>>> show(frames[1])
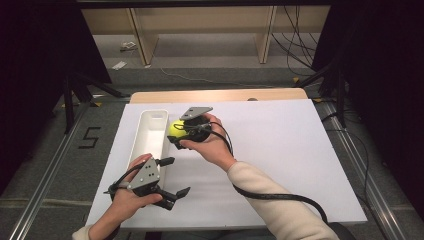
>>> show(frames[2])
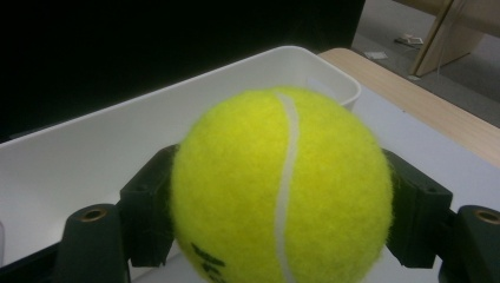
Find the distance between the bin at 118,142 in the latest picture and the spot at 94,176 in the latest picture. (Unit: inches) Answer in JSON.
{"result_in": 1.5}
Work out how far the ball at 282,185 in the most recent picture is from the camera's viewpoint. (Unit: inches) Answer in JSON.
{"result_in": 1.9}
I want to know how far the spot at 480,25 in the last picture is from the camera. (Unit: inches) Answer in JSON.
{"result_in": 46.7}
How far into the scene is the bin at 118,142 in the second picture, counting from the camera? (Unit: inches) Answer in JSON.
{"result_in": 8.3}
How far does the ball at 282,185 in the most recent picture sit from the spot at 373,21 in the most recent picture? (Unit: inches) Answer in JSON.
{"result_in": 93.2}
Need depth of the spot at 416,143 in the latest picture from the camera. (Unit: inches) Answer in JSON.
{"result_in": 11.5}
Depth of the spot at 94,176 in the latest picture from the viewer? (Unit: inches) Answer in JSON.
{"result_in": 8.5}
